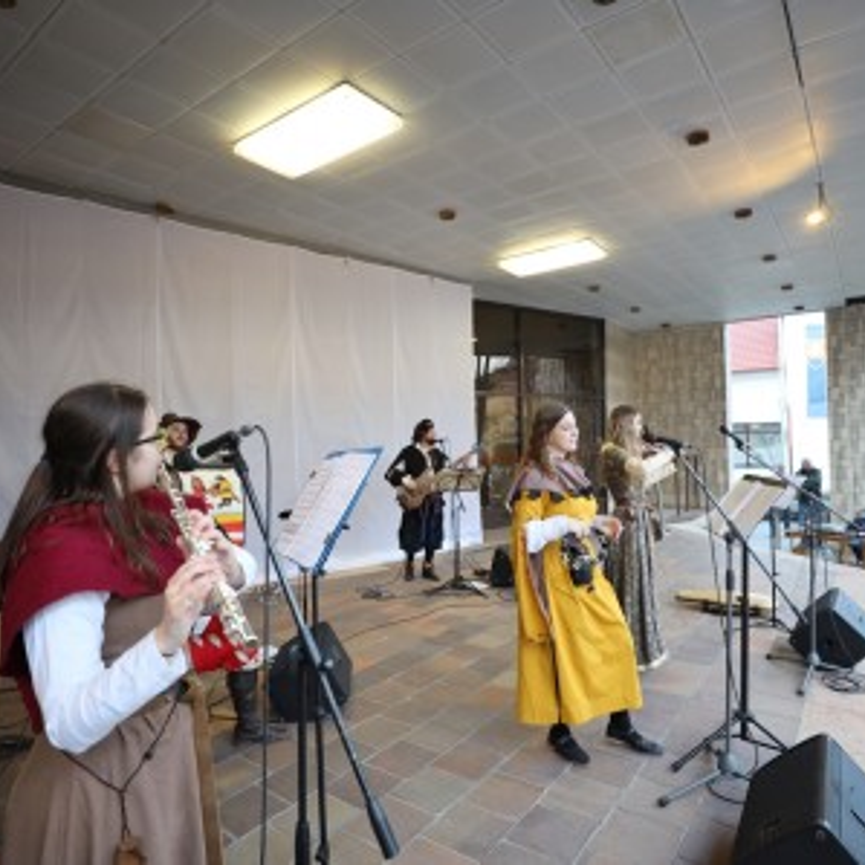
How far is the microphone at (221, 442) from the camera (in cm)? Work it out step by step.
Opposite edges: (197, 457), (253, 427)
True size across the view ≈ 14.3 cm
Size in pixels = √((253 − 197)² + (457 − 427)²) = 64 px
Focal length ≈ 600 px
Distance = focal length × true size / size in pixels = 600 × 14.3 / 64 = 134.1 cm
